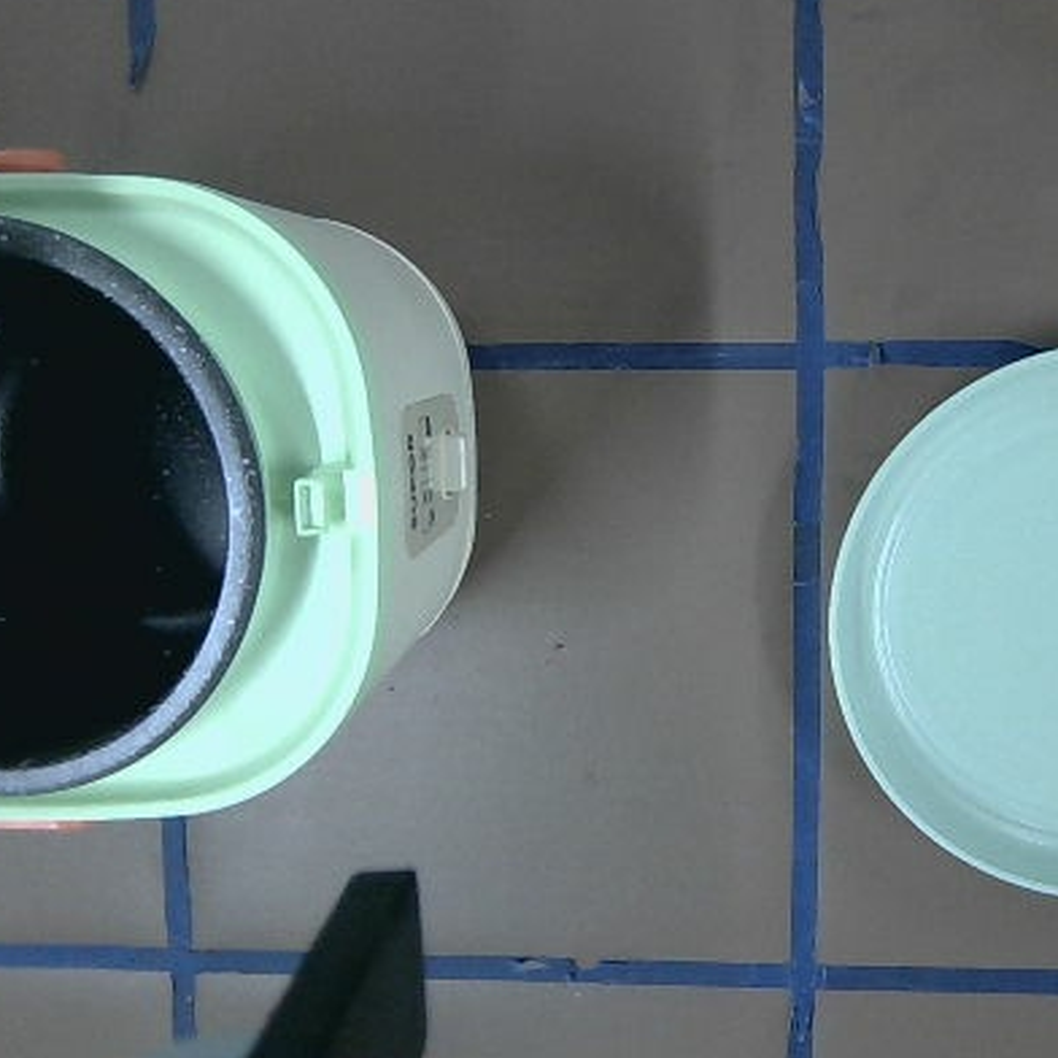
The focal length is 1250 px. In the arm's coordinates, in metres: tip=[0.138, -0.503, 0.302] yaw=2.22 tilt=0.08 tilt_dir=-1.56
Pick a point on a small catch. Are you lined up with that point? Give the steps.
Small catch: pixel (322, 500)
Going straight down, the gripper lands at: (789, 551)
Gap right in the image ≈ -0.109 m
Gap up in the image ≈ 0.039 m
Image right, in the arm's axes = (cos(yaw), sin(yaw)) = (cos(2.22), sin(2.22)) = (-0.605, 0.797)
Image up, in the arm's axes = (-sin(yaw), cos(yaw)) = (-0.797, -0.605)
Move = gap right × image right + gap up × image up = -0.109 × (-0.605, 0.797) + 0.039 × (-0.797, -0.605) = (0.035, -0.110) m
Goal = tip + move = (0.138, -0.503) + (0.035, -0.110) = (0.173, -0.613) m
Distance to move = √(0.035² + (-0.110)²) = 0.115 m
Lined up (within 0.02 m)? 0.115 ≥ 0.02, so no
